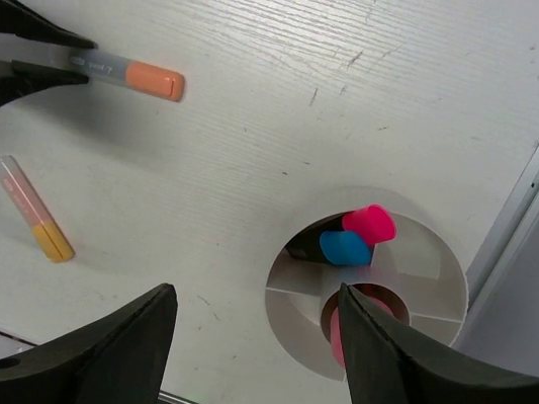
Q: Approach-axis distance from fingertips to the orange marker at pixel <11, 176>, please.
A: Around 0.23 m to go.
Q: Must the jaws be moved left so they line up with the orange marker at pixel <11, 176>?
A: Yes
